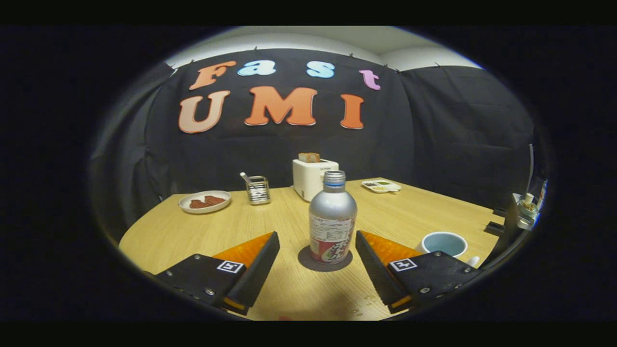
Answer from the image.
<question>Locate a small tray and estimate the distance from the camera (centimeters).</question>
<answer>[382, 186], 62.3cm</answer>
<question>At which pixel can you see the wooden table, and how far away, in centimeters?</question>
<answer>[289, 217], 41.6cm</answer>
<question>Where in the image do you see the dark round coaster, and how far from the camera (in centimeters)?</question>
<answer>[328, 268], 22.0cm</answer>
